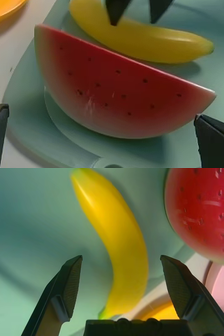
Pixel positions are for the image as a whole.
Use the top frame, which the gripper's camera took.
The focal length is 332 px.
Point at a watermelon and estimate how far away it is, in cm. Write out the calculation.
Location: (115, 86)
Edge pixels: (39, 65), (185, 123)
Apparent size = √((185 - 39)² + (123 - 65)²) = 157 px
Physical size ≈ 10.1 cm
Depth = focal length × physical size / apparent size = 332 × 10.1 / 157 = 21.4 cm
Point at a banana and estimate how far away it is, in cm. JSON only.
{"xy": [141, 36], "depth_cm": 27.5}
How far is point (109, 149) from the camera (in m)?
0.222
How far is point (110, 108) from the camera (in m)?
0.214
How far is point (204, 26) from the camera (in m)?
0.327
